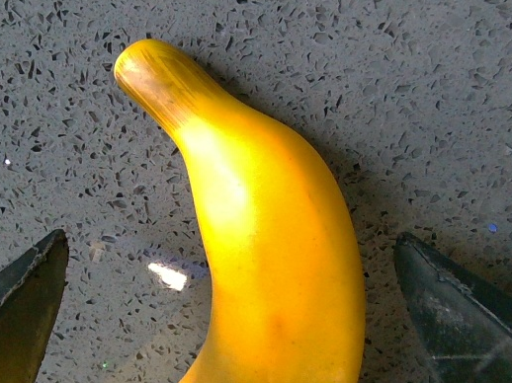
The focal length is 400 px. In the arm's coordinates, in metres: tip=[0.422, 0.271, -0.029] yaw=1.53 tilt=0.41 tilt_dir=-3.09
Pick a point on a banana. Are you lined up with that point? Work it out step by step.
Banana: at (268, 240)
Going straight down, the gripper lands at: (229, 242)
Error right in the image ≈ 0.008 m
Error up in the image ≈ 0.006 m
Image right, in the arm's axes = (cos(yaw), sin(yaw)) = (cos(1.53), sin(1.53)) = (0.041, 0.999)
Image up, in the arm's axes = (-sin(yaw), cos(yaw)) = (-0.999, 0.041)
Move = error right × image right + error up × image up = 0.008 × (0.041, 0.999) + 0.006 × (-0.999, 0.041) = (-0.006, 0.008) m
Target = tip + move = (0.422, 0.271) + (-0.006, 0.008) = (0.416, 0.279) m
Distance to move = √((-0.006)² + 0.008²) = 0.010 m
Lined up (within 0.02 m)? 0.010 < 0.02, so yes
